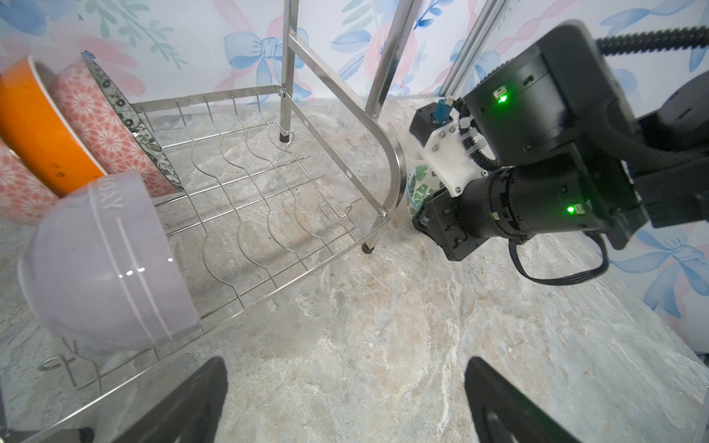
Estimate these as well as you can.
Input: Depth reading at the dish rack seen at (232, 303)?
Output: 26.8 cm
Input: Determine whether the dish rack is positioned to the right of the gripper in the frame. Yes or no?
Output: No
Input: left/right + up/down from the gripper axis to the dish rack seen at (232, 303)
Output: 12.3 cm left, then 10.2 cm down
